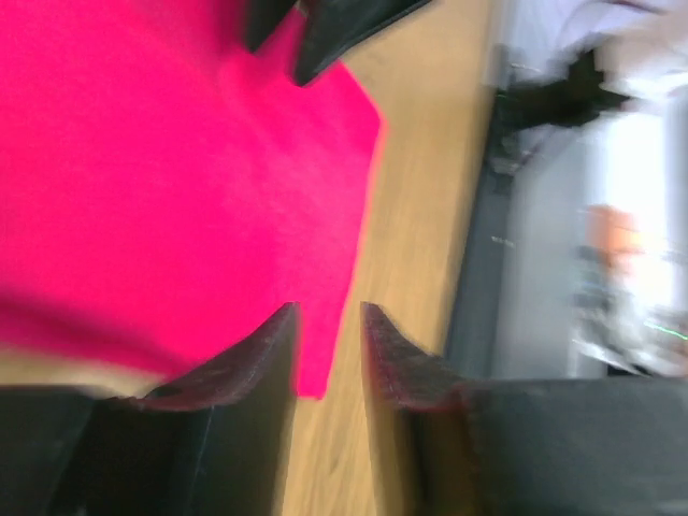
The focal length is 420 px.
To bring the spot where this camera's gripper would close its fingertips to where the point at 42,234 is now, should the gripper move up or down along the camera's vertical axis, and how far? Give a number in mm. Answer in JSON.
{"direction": "up", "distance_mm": 28}

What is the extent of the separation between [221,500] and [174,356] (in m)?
0.15

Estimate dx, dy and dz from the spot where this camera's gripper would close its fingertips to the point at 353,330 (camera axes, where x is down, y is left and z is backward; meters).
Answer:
(0.035, -0.011, -0.173)

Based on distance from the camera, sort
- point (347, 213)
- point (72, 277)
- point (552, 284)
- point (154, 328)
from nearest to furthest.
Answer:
1. point (72, 277)
2. point (154, 328)
3. point (347, 213)
4. point (552, 284)

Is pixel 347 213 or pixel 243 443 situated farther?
pixel 347 213

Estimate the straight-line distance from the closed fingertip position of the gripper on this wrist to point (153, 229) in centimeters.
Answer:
10.5

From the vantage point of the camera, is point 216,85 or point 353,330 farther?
point 353,330

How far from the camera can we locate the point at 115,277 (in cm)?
18.6

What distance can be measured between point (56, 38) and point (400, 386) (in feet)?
0.67

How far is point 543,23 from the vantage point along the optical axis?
2.284ft

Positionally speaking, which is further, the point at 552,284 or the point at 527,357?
the point at 552,284

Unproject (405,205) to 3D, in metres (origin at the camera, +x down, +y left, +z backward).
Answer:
(-0.053, -0.053, -0.381)

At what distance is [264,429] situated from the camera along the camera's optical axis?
9.2 centimetres

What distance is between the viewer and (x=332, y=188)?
0.961 feet

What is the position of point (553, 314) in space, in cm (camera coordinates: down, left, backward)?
(7.5, -30.7, -62.4)

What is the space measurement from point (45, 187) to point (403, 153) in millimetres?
286

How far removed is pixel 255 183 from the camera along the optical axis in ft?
0.80

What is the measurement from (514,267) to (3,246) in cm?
51.5

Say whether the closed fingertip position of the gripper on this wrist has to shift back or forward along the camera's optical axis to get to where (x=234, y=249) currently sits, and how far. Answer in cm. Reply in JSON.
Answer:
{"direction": "forward", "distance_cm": 8.2}

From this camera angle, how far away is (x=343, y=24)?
0.617 feet

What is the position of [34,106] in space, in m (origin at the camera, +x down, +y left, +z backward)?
(-0.064, 0.127, -0.169)

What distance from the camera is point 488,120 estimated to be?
20.44 inches

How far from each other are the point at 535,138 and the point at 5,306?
0.59m

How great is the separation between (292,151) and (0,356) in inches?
7.14

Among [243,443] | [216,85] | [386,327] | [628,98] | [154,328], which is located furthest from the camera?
[628,98]

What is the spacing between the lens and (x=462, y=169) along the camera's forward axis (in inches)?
18.24

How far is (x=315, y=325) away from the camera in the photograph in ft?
0.90
